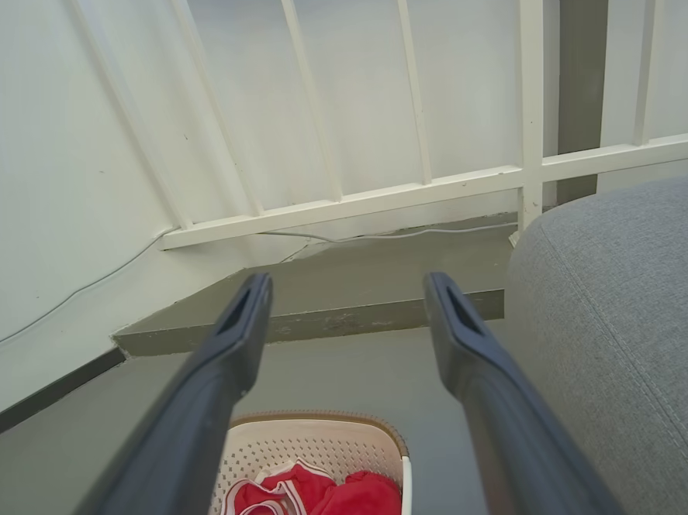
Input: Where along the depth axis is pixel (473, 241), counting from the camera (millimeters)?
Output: About 907 millimeters.
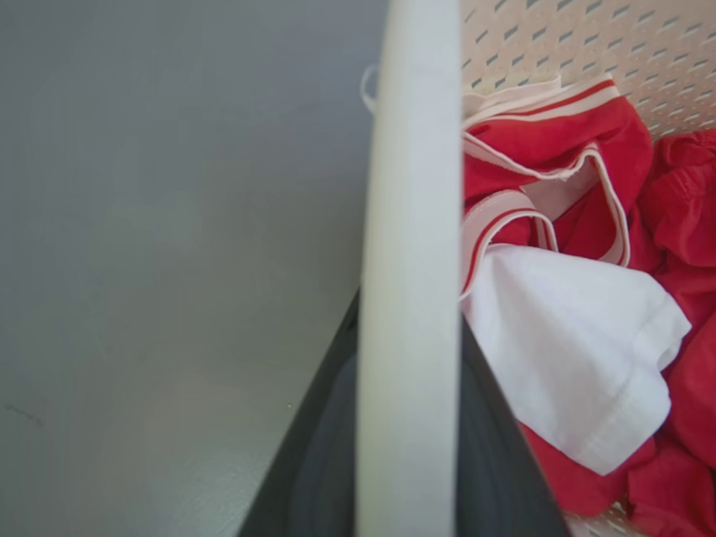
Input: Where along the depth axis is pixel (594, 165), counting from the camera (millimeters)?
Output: About 148 millimeters.
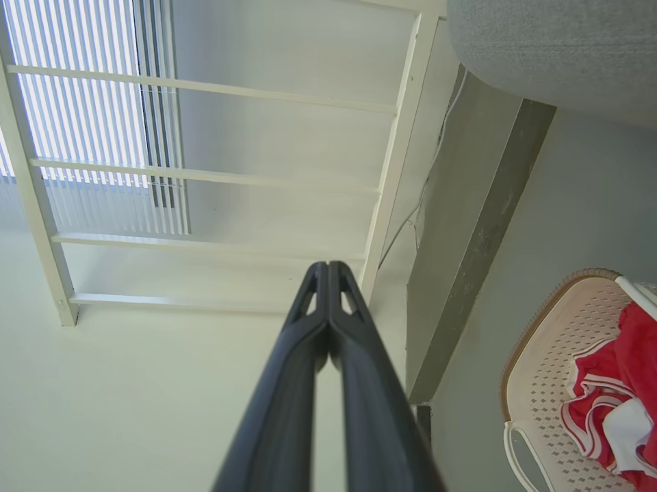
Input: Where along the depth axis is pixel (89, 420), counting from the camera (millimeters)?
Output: About 855 millimeters.
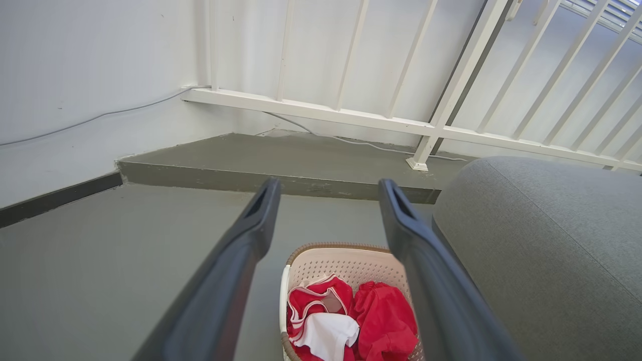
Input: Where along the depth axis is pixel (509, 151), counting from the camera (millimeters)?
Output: About 1078 millimeters.
